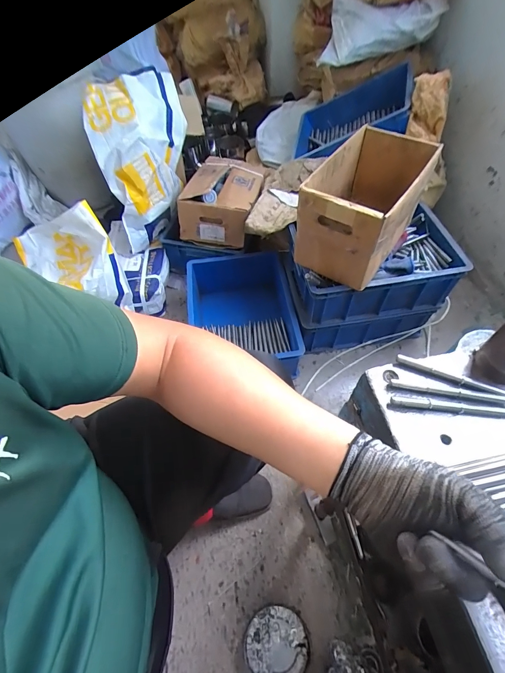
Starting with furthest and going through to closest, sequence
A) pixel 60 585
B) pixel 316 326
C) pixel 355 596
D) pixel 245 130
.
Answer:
1. pixel 245 130
2. pixel 316 326
3. pixel 355 596
4. pixel 60 585

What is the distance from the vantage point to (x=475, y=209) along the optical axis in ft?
3.747

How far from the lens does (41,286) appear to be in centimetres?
26.6

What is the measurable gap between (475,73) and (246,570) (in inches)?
60.62

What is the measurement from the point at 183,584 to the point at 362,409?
55.8 cm

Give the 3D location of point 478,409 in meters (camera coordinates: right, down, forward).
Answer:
(0.295, 0.095, 0.427)

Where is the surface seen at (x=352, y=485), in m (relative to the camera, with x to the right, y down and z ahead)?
(0.087, 0.130, 0.284)

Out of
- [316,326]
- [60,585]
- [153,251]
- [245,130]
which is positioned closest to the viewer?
[60,585]

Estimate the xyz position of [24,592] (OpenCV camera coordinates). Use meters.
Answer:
(-0.175, 0.196, 0.251)

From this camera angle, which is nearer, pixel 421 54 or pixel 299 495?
pixel 299 495

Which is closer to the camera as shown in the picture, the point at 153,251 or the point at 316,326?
the point at 316,326

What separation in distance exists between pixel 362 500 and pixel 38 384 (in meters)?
0.277

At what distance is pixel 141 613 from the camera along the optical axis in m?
0.332

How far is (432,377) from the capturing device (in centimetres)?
46.1

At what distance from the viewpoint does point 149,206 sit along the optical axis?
3.371ft

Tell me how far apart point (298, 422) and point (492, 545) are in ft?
0.527

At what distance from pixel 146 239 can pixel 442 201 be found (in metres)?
1.099

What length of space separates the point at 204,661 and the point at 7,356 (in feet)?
2.423

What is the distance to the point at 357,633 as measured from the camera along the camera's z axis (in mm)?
640

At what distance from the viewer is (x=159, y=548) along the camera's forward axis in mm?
389

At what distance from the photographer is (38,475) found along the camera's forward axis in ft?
0.838

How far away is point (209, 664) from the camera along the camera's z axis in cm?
62.9

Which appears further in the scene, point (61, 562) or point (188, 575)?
point (188, 575)
